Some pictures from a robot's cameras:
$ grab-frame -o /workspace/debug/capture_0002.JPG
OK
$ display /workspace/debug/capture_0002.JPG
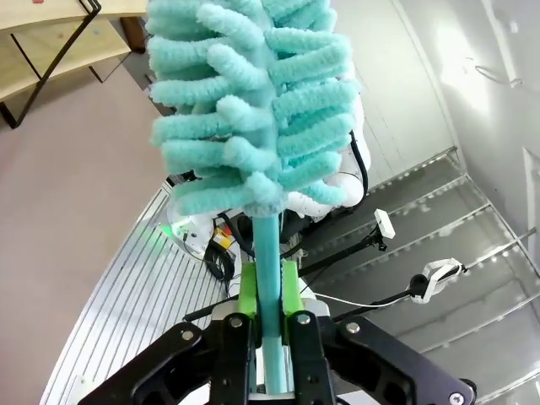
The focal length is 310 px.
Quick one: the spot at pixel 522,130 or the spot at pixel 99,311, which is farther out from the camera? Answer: I think the spot at pixel 522,130.
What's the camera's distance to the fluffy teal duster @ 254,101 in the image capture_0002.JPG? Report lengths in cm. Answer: 9.4 centimetres or so.
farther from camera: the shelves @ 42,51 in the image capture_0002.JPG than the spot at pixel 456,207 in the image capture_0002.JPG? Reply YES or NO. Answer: NO
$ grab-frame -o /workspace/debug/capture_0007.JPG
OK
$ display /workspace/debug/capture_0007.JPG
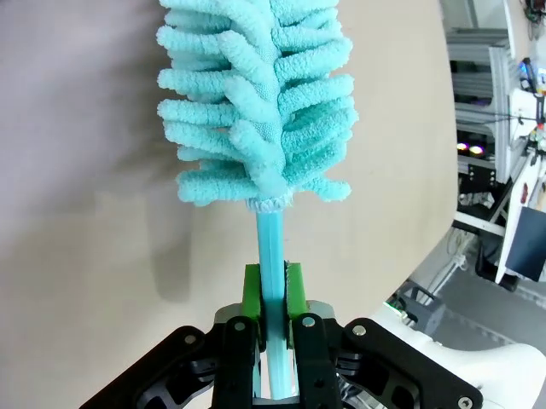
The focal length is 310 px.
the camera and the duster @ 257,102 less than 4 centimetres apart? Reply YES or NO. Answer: NO
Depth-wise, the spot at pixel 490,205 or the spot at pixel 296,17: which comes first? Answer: The spot at pixel 296,17 sits closer.
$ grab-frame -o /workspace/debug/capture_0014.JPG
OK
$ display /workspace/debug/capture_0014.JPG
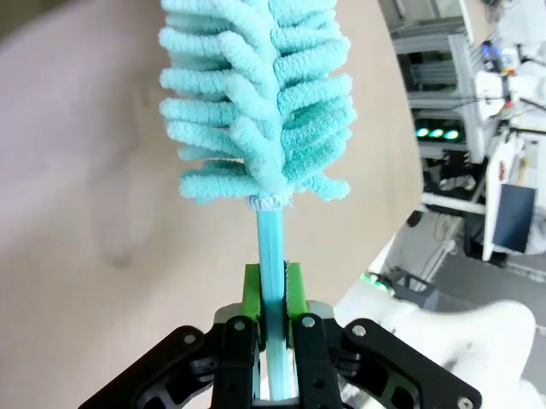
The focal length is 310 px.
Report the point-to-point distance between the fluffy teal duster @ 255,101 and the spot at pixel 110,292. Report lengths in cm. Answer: Looks like 18.9 centimetres.
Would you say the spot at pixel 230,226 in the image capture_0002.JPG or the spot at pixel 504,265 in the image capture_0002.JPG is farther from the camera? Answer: The spot at pixel 504,265 in the image capture_0002.JPG is further away.
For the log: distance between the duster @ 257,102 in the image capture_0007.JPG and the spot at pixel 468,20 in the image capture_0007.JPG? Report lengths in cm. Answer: They're about 298.5 centimetres apart.
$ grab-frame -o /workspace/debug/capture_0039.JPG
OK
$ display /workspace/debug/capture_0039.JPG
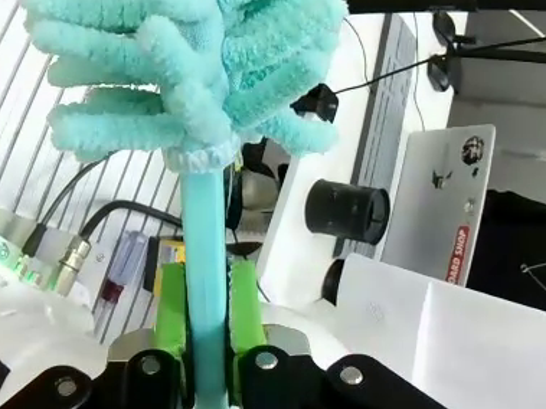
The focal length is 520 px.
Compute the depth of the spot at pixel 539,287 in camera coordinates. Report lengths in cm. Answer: The camera is 155.6 centimetres from the spot at pixel 539,287.
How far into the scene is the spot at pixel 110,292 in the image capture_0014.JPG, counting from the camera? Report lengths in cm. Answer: 20.3 centimetres.
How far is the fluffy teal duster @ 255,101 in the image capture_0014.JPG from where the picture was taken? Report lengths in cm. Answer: 8.6 centimetres from the camera.
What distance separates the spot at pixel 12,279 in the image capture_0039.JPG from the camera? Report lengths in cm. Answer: About 40.7 centimetres from the camera.
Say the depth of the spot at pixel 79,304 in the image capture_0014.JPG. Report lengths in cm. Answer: Roughly 18.8 centimetres.
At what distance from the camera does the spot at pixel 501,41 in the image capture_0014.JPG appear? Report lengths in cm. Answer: 137.2 centimetres.
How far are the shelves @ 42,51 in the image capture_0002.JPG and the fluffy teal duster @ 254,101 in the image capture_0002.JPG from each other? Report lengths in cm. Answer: My estimate is 69.2 centimetres.
